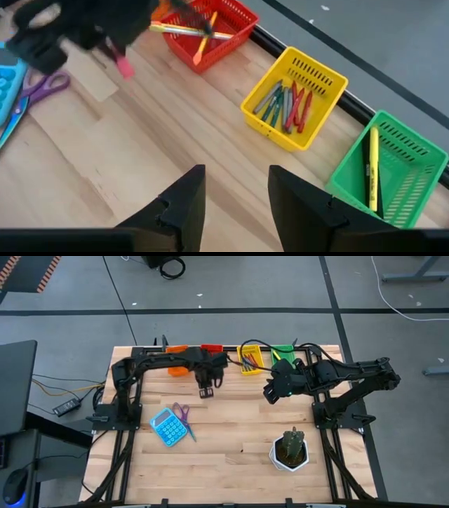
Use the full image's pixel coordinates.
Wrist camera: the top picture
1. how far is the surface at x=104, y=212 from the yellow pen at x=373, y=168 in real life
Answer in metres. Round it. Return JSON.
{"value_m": 0.40}
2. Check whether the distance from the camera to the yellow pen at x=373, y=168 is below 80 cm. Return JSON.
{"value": true}
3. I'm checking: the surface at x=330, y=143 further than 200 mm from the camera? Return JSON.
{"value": true}
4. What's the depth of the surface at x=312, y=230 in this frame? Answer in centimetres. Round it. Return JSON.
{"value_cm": 7}
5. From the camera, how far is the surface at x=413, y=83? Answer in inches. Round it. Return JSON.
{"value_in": 62}
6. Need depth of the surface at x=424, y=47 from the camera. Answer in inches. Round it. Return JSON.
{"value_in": 67}
